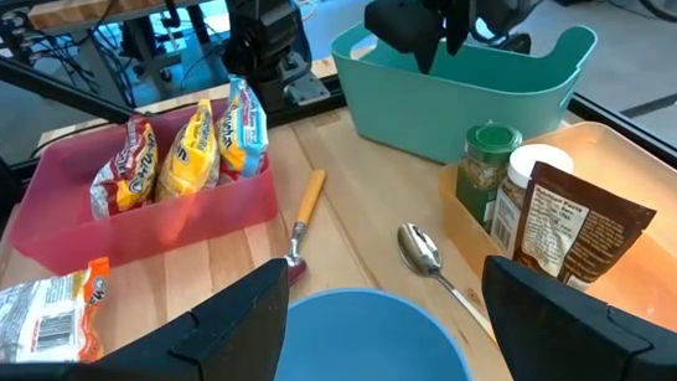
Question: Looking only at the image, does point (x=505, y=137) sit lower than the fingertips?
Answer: No.

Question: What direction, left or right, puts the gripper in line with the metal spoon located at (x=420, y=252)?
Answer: Right, judging by the image.

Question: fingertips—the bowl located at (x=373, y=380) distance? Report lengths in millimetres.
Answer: That's about 210mm.

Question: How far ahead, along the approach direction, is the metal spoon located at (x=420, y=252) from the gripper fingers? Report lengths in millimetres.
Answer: Close to 238mm.

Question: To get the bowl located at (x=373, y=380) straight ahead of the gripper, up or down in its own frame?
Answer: In the tool frame, pointing straight at the bowl located at (x=373, y=380) requires the gripper to move down.

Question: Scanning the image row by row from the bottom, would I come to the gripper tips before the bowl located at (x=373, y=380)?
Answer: No.

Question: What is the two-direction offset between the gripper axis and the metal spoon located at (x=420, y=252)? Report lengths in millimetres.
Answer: It's 47mm right and 111mm down in the gripper's frame.

